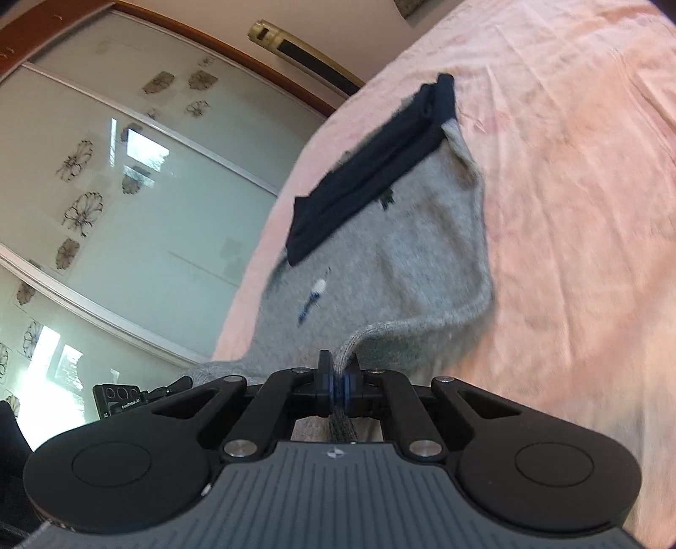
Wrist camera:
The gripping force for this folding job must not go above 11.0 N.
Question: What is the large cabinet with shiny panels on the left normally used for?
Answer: Storing clothes and belongings

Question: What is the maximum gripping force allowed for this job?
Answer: 11.0 N

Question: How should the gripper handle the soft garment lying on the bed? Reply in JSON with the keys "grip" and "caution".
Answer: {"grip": "pinch a fold of the fabric gently", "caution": "lift slowly so the fabric does not snag or stretch"}

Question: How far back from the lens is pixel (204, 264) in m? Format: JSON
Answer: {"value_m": 1.043}

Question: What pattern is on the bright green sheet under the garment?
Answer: The sheet is pink, not bright green.

